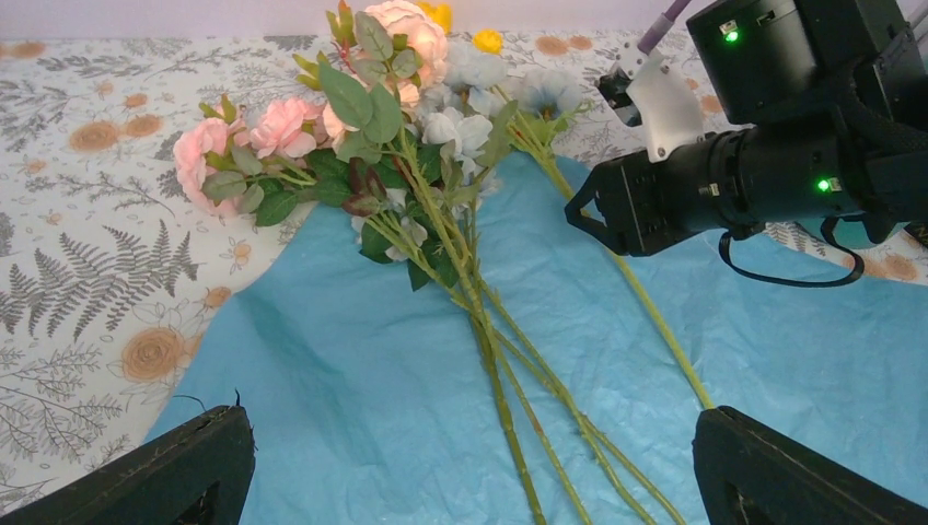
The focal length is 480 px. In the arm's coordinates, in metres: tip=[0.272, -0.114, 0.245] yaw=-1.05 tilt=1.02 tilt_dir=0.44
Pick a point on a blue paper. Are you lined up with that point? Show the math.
Blue paper: at (343, 352)
Going straight down, the gripper lands: below the image
Gap right in the image ~ -0.068 m
Gap up in the image ~ 0.112 m
Image right, in the arm's axes = (cos(yaw), sin(yaw)) = (cos(-1.05), sin(-1.05)) = (0.498, -0.867)
Image up, in the arm's axes = (-sin(yaw), cos(yaw)) = (0.867, 0.498)
Move = gap right * image right + gap up * image up = -0.068 * (0.498, -0.867) + 0.112 * (0.867, 0.498) = (0.063, 0.115) m
Target = tip + move = (0.272, -0.114) + (0.063, 0.115) = (0.335, 0.001) m
Length of the move = sqrt(0.063**2 + 0.115**2) = 0.131 m
Lined up (within 0.02 m)? 0.131 >= 0.02, so no
